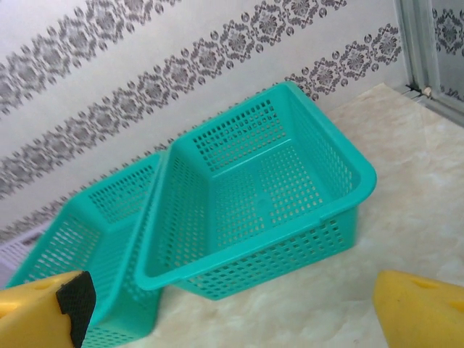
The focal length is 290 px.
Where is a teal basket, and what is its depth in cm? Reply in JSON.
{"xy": [266, 184], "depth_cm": 48.6}
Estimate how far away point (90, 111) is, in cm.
55.1
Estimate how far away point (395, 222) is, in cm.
31.9
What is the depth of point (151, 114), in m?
0.561
